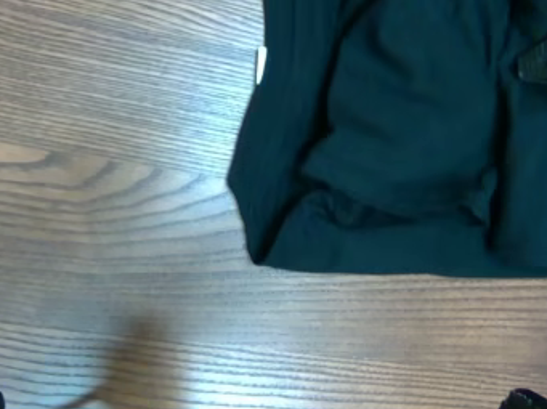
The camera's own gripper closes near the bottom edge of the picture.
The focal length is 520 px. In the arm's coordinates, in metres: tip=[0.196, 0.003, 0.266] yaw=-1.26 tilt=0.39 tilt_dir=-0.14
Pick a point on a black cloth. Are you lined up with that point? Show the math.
Black cloth: pixel (422, 166)
Going straight down, the gripper lands at: (180, 228)
Offset right in the picture ≈ 0.172 m
Offset up in the picture ≈ 0.046 m
Picture right, in the arm's axes = (cos(yaw), sin(yaw)) = (cos(-1.26), sin(-1.26)) = (0.306, -0.952)
Picture up, in the arm's axes = (-sin(yaw), cos(yaw)) = (0.952, 0.306)
Move = offset right × picture right + offset up × picture up = 0.172 × (0.306, -0.952) + 0.046 × (0.952, 0.306) = (0.096, -0.150) m
Target = tip + move = (0.196, 0.003) + (0.096, -0.150) = (0.292, -0.147) m
Length of the move = √(0.096² + (-0.150)²) = 0.178 m
Lined up (within 0.02 m)? 0.178 ≥ 0.02, so no
